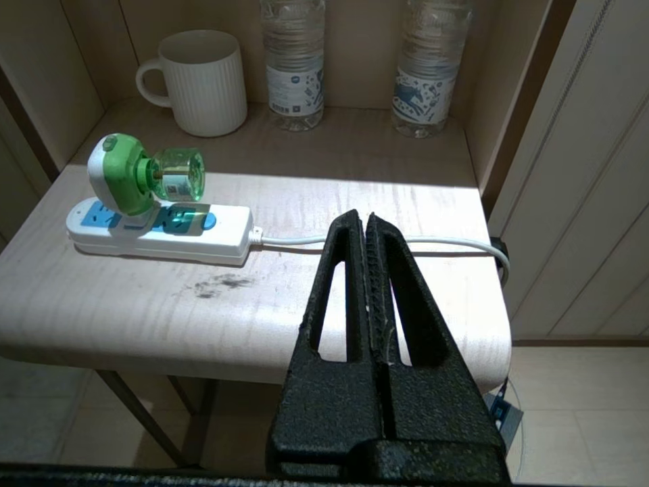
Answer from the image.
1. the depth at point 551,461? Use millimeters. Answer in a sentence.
The range from the camera to point 551,461 is 997 mm.
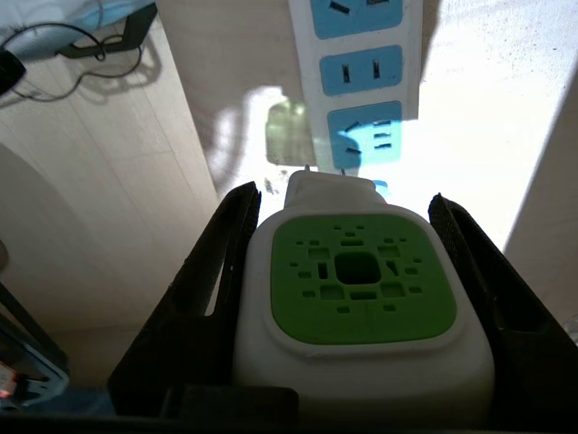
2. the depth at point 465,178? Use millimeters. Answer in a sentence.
The range from the camera to point 465,178 is 249 mm.
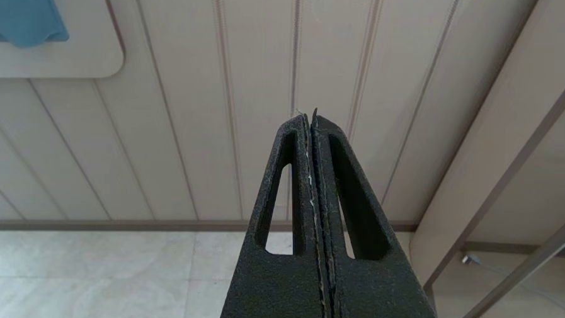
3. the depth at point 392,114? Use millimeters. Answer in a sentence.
The range from the camera to point 392,114 is 778 mm.
